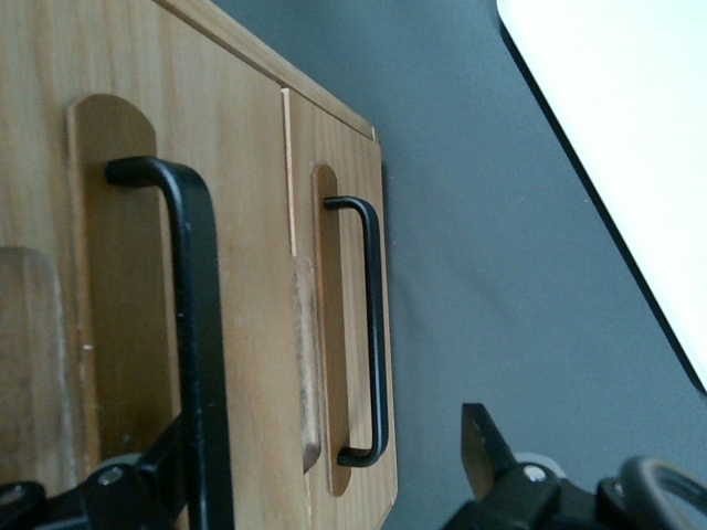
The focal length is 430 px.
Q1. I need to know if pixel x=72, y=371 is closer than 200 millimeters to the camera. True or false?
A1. True

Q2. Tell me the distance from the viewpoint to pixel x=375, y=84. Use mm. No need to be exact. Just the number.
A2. 386

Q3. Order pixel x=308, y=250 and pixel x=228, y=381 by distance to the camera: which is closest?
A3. pixel x=228, y=381

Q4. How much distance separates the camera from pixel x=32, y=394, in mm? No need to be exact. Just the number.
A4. 114

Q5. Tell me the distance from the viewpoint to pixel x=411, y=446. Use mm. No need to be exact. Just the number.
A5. 395

